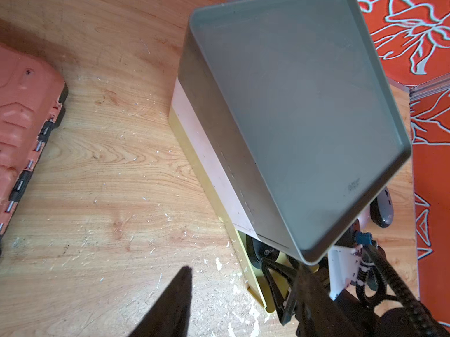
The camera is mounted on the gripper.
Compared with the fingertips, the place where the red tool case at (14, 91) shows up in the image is higher.
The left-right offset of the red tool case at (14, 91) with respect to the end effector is 24 centimetres left.
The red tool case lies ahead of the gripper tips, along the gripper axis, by 16 centimetres.
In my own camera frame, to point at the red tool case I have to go up.
